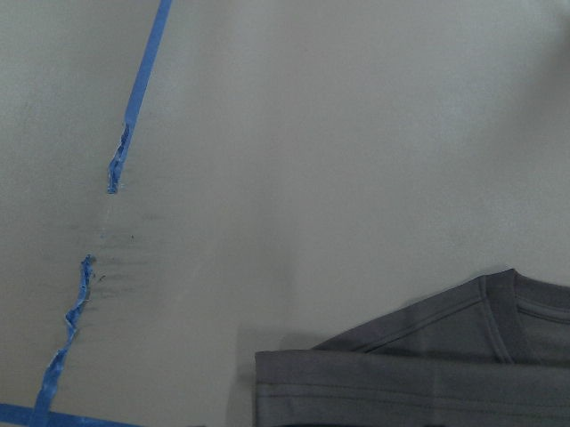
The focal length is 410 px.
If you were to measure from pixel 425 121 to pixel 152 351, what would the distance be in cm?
24.8

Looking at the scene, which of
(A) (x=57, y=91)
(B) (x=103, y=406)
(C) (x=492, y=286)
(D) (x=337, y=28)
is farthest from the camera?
(D) (x=337, y=28)

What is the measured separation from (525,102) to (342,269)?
0.196 metres

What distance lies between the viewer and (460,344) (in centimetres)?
25.6

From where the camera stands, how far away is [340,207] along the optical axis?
0.287m

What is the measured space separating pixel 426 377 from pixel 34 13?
1.322 ft

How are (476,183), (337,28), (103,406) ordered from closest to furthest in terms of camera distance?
(103,406), (476,183), (337,28)

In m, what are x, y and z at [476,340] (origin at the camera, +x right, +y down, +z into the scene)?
(0.119, 0.077, 0.257)

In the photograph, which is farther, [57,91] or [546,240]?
[57,91]

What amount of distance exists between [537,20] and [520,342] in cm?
26.6

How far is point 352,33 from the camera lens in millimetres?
335

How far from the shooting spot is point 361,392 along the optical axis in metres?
0.246

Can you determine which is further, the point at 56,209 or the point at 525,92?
the point at 525,92

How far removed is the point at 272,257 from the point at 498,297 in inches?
5.81

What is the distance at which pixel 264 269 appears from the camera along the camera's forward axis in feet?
0.891

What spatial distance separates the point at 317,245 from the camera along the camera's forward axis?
277mm

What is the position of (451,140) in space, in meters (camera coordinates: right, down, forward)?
(0.123, -0.056, 0.305)

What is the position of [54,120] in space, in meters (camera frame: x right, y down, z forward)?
(-0.170, -0.071, 0.306)

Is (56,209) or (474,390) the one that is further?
(56,209)

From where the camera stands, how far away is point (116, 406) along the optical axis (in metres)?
0.244

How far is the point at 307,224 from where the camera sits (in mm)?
282

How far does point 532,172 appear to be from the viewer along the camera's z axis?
0.976ft
